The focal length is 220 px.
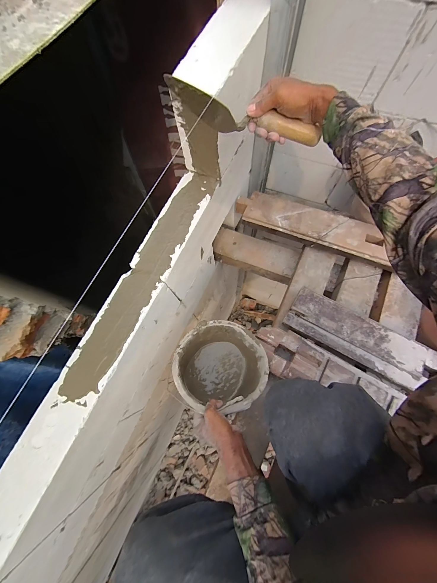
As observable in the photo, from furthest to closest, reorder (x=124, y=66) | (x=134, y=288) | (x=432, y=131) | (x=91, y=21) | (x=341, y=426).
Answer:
1. (x=124, y=66)
2. (x=91, y=21)
3. (x=432, y=131)
4. (x=134, y=288)
5. (x=341, y=426)

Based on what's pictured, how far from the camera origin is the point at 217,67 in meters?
0.404

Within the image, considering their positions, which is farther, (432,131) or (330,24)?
(432,131)

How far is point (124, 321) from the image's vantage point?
0.487m

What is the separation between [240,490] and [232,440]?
72 millimetres

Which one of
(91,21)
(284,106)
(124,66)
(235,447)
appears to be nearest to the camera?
(284,106)

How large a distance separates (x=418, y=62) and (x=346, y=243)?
1.434 ft

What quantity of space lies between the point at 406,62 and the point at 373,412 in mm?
782

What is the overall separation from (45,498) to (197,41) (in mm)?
903

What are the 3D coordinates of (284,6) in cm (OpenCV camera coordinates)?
(12.7, -55.1, 43.1)

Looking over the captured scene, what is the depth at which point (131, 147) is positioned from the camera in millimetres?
1274

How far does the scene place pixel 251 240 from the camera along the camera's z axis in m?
0.893

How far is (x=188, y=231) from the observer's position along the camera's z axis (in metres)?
0.544

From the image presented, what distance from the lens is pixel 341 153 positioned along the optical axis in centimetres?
35.4

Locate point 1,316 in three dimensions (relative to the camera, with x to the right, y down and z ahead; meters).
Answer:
(-0.383, 0.045, 0.393)

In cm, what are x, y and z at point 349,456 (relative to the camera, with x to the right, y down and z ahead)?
(15.7, 19.7, 26.7)

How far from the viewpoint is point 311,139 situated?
15.96 inches

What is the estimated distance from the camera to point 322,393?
0.299 meters

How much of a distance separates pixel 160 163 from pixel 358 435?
1.574 meters

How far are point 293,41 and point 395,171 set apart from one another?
20.87 inches

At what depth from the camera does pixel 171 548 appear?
1.017 ft

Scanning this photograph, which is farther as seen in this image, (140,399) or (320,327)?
(140,399)

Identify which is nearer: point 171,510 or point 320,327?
point 171,510
